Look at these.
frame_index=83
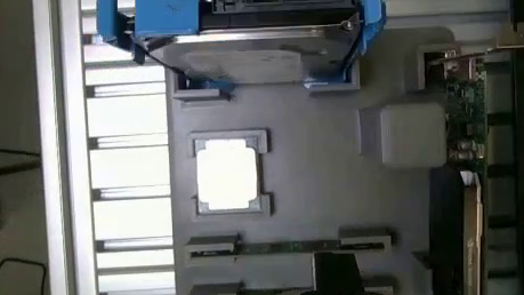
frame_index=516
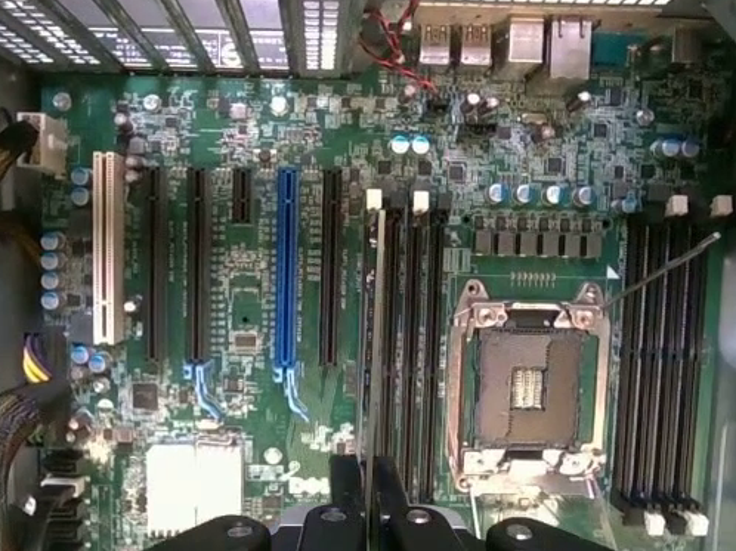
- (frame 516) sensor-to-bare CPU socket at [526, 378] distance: 0.28 m
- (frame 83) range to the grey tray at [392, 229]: 0.33 m
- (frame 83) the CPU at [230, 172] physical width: 0.05 m
